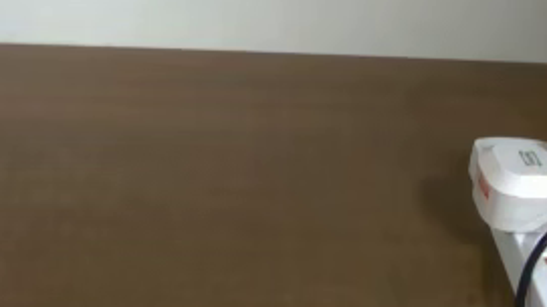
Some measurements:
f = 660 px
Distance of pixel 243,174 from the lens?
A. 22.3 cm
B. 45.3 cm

B. 45.3 cm

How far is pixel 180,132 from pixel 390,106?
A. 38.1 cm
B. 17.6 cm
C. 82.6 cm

B. 17.6 cm

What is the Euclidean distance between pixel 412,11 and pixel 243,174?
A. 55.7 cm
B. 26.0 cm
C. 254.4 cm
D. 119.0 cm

B. 26.0 cm

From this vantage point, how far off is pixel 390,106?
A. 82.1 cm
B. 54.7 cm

B. 54.7 cm

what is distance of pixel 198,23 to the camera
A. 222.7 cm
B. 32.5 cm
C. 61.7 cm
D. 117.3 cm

C. 61.7 cm

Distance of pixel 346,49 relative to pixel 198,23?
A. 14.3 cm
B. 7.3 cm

A. 14.3 cm

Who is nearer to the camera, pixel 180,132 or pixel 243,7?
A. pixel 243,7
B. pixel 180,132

B. pixel 180,132

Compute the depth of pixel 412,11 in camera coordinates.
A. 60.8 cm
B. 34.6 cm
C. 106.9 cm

A. 60.8 cm

